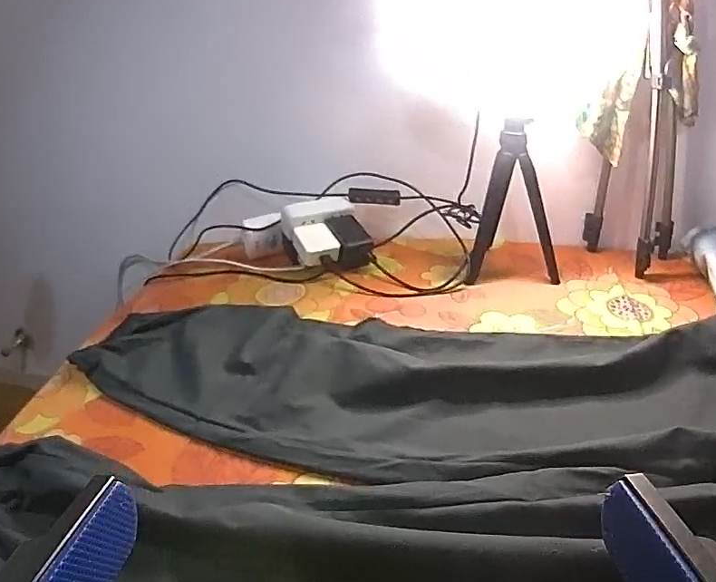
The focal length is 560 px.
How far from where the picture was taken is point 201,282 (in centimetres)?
70.7

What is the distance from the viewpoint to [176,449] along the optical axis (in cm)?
41.4

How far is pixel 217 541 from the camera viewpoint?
311mm

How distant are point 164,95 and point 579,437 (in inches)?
27.60

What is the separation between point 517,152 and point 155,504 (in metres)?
0.512

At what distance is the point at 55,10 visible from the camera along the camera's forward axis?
709 mm

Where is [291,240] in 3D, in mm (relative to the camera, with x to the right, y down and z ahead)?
(-85, -64, 705)

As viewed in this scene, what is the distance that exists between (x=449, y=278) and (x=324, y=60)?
12.82 inches

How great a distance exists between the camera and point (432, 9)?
62.6cm

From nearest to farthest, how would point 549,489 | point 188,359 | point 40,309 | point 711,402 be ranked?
point 549,489 → point 711,402 → point 188,359 → point 40,309

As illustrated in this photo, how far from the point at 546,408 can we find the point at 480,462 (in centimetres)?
10.0

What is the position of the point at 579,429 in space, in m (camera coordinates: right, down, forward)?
(0.173, 0.107, 0.402)

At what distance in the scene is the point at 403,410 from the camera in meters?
0.436

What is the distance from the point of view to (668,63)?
0.542 m

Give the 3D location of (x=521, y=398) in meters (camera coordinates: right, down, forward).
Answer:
(0.135, 0.088, 0.442)

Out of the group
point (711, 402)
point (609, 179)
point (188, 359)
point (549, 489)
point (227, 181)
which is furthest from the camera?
point (227, 181)

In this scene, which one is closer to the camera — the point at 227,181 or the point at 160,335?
the point at 160,335

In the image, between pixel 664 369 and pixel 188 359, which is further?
pixel 188 359

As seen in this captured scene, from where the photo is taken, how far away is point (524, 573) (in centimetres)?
27.1

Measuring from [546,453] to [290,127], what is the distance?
55.5cm

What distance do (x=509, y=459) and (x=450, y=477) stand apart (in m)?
0.042

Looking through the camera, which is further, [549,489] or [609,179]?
[609,179]

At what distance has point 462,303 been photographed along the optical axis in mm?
599
